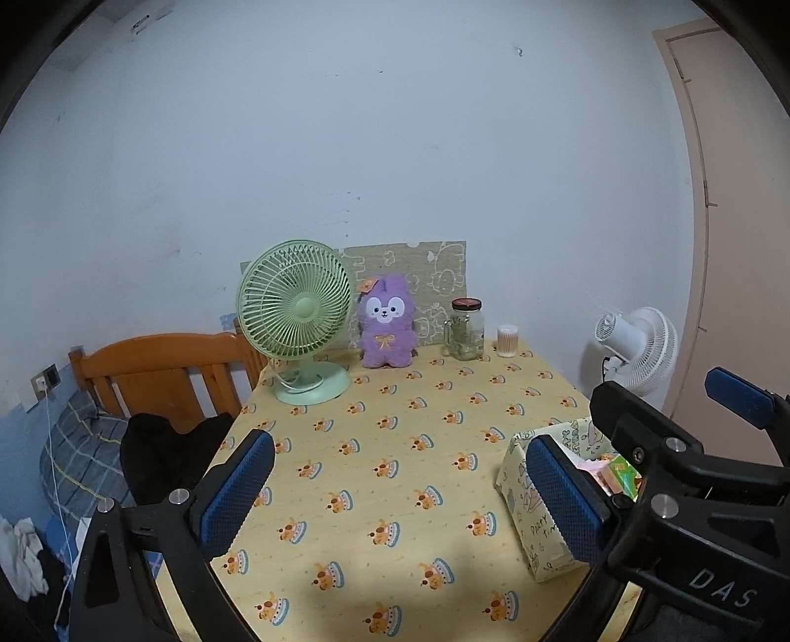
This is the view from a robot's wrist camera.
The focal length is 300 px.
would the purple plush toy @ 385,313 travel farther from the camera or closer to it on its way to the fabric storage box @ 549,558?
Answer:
closer
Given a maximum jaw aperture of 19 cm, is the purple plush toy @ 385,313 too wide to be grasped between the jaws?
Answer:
nope
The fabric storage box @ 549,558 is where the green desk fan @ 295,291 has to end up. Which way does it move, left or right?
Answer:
right
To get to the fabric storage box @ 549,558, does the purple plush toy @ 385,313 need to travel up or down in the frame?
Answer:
down
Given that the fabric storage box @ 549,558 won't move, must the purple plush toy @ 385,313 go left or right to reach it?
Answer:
right
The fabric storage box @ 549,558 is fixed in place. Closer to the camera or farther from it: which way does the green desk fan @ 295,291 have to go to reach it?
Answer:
closer
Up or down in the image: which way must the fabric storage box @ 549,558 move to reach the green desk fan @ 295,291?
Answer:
up
